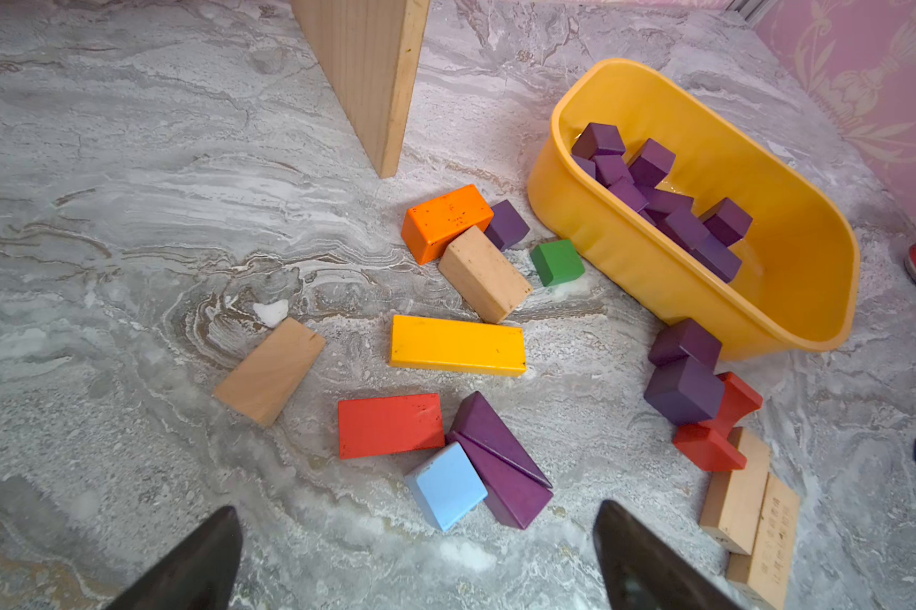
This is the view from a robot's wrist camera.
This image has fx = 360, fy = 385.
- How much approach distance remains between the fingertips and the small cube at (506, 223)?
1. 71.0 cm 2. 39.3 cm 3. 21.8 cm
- 3.
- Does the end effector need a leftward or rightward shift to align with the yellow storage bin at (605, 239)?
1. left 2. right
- 2.
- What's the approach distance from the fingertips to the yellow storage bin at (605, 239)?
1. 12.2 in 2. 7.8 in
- 2.
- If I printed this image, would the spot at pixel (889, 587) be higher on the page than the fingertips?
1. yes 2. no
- 2.
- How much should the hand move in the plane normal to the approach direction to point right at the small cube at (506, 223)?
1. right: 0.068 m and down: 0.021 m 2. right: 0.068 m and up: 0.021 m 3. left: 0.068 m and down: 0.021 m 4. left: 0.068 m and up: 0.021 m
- 2.
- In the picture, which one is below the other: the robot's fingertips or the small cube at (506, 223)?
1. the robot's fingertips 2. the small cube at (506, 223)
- 1.
